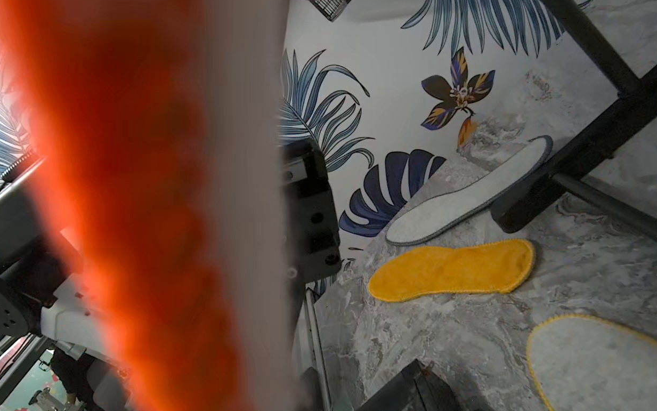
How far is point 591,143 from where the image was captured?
15.42 inches

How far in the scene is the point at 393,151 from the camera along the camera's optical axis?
0.676 metres

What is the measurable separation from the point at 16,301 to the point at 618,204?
0.543 meters

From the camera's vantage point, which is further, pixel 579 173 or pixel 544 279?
pixel 579 173

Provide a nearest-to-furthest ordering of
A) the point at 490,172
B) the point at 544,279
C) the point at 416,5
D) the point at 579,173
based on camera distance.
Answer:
the point at 544,279
the point at 579,173
the point at 490,172
the point at 416,5

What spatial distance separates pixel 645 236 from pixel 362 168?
41.2cm

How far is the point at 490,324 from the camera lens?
36.5cm

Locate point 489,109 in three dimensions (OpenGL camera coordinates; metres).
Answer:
(0.274, 0.157, -0.683)

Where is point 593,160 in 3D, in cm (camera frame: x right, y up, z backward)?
(25.1, 4.0, -39.3)

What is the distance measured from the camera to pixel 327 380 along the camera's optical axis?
49.7 centimetres

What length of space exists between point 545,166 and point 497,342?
0.178 metres

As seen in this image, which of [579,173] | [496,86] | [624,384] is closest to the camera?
[624,384]

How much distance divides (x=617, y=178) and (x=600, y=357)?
168 millimetres

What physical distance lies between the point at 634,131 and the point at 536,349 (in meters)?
0.221

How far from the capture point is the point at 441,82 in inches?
25.92

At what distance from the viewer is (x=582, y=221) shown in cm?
36.6

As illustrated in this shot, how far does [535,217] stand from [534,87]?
245mm

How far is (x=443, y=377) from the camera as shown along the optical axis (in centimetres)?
36.5

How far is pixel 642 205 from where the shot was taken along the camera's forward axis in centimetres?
33.5

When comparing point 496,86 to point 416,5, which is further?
point 496,86

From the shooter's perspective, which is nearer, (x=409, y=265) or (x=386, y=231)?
(x=409, y=265)

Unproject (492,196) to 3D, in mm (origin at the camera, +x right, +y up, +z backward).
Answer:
(185, 9, -454)

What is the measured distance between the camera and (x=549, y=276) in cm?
35.4
